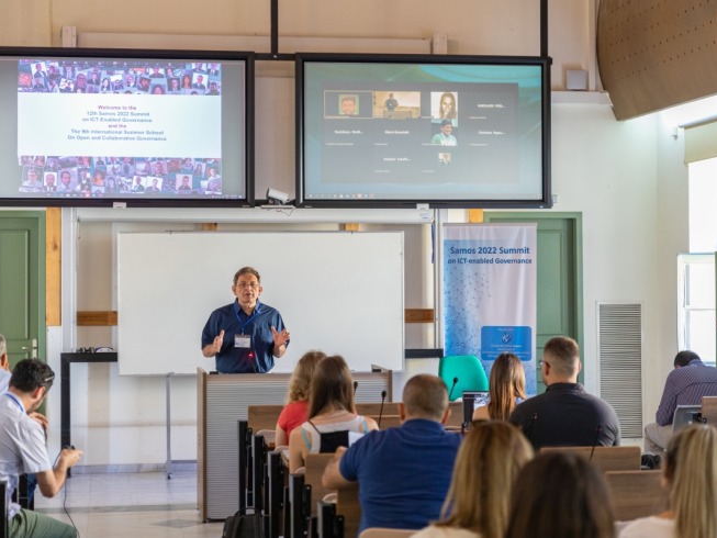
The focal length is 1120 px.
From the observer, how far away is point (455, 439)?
3.55 metres

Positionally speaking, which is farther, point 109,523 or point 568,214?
point 568,214

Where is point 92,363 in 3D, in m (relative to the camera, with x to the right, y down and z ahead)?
(-2.26, 0.81, 9.50)

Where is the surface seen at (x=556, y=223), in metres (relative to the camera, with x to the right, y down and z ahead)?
(1.83, -0.42, 10.40)

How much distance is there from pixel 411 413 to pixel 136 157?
19.3 ft

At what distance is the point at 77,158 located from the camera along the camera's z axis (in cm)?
893

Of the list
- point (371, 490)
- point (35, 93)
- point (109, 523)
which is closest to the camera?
point (371, 490)

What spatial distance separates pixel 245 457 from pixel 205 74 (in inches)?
144

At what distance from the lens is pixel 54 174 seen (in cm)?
888

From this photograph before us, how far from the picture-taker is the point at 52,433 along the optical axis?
372 inches

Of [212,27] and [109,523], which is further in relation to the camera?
[212,27]

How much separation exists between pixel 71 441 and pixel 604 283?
495cm

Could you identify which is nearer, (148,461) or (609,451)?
(609,451)

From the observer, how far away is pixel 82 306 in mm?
9520

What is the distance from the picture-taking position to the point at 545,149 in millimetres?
9459

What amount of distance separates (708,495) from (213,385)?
4889mm

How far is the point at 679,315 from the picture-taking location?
10056mm

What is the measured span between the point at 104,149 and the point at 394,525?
6.16m

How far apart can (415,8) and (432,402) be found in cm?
693

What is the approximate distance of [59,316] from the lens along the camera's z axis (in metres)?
9.39

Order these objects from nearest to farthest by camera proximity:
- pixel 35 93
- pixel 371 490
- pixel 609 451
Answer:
1. pixel 371 490
2. pixel 609 451
3. pixel 35 93

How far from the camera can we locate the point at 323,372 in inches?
184

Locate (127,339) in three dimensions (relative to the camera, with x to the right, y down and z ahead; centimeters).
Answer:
(-191, 59, 926)
